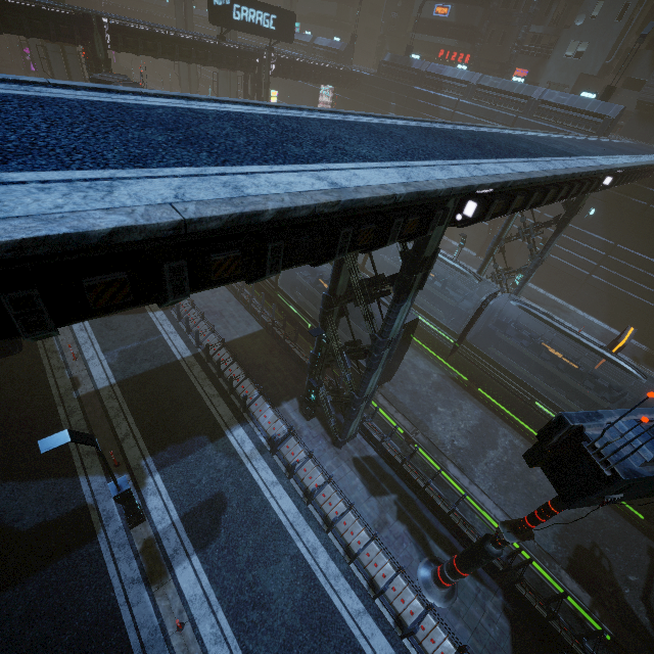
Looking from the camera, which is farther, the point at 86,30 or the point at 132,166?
the point at 86,30

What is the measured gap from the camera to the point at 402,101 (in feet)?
116

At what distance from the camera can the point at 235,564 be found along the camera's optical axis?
1075 cm

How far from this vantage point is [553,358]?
17219 millimetres

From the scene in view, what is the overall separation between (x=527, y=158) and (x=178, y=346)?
54.5ft

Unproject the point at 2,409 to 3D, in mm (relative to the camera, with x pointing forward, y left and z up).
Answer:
(13117, 13015, -3300)

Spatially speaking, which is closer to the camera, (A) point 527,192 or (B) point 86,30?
(A) point 527,192

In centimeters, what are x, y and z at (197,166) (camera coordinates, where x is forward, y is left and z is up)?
(335, 132, 165)

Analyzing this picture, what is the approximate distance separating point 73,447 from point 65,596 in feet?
16.2

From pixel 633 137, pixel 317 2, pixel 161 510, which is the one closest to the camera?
pixel 161 510

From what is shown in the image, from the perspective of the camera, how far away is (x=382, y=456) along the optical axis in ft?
47.7

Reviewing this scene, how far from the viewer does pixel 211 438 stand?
13812 millimetres

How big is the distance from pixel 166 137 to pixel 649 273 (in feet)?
111

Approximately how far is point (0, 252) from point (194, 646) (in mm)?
12048

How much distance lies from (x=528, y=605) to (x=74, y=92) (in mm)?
17586

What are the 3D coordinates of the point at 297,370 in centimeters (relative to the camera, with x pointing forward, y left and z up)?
(1758, 157, -233)

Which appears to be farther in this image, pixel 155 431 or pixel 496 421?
pixel 496 421

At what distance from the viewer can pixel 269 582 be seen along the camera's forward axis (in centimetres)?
1055

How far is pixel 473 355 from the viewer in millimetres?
18719

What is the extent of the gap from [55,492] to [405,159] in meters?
14.9

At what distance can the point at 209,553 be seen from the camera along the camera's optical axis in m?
10.9

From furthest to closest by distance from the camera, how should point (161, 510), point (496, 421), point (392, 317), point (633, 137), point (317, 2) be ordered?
point (317, 2) → point (633, 137) → point (496, 421) → point (161, 510) → point (392, 317)

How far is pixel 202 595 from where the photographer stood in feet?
32.9
